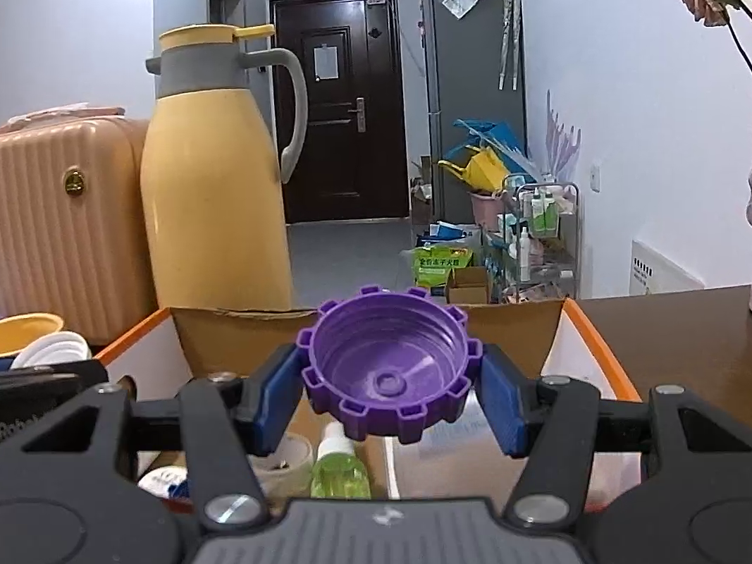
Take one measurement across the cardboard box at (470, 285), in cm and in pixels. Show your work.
Physical size ≈ 18.6 cm
Edges: (446, 285), (490, 285)
Size in pixels = 490 - 446 = 44 px
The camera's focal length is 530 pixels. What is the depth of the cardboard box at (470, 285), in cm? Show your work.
Depth = focal length · physical size / size in pixels = 530 · 18.6 / 44 = 224.0 cm
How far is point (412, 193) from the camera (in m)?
4.02
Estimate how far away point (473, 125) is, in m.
2.64
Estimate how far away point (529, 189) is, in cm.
199.2
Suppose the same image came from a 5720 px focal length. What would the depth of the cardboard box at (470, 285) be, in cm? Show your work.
Depth = focal length · physical size / size in pixels = 5720 · 18.6 / 44 = 2418.0 cm
